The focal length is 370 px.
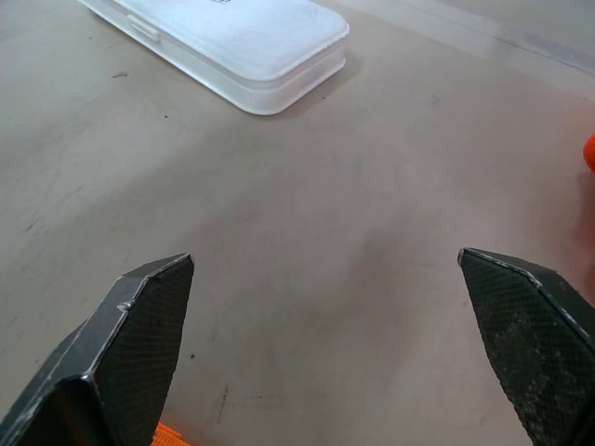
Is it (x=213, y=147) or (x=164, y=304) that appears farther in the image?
(x=213, y=147)

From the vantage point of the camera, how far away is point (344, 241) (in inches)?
5.99

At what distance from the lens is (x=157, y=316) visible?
0.250 feet

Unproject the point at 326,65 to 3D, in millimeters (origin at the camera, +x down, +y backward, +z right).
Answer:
(-89, -207, 19)

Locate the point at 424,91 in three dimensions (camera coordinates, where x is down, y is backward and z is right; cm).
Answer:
(-7.8, -21.6, 7.8)

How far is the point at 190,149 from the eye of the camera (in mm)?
182

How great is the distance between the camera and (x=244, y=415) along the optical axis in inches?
4.39

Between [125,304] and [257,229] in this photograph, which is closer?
[125,304]

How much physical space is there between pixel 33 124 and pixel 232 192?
0.382 feet

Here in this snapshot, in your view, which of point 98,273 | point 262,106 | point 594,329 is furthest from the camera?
point 262,106

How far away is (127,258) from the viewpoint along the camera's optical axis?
0.473ft

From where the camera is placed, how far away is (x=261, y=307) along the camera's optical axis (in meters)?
0.13

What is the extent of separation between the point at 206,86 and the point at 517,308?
0.19 metres

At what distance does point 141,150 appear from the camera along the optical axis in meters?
0.18

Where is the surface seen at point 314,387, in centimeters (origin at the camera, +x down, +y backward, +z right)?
(5.3, -11.7, 0.7)

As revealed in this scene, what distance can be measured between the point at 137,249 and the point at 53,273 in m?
0.03

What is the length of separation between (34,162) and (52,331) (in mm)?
91

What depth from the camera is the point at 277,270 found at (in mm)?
143

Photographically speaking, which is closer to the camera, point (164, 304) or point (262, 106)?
point (164, 304)

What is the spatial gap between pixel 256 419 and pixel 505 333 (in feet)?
0.25

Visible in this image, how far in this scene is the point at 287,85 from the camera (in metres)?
0.19

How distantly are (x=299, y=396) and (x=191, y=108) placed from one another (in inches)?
6.17

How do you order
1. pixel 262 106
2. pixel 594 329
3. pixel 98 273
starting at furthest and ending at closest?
1. pixel 262 106
2. pixel 98 273
3. pixel 594 329
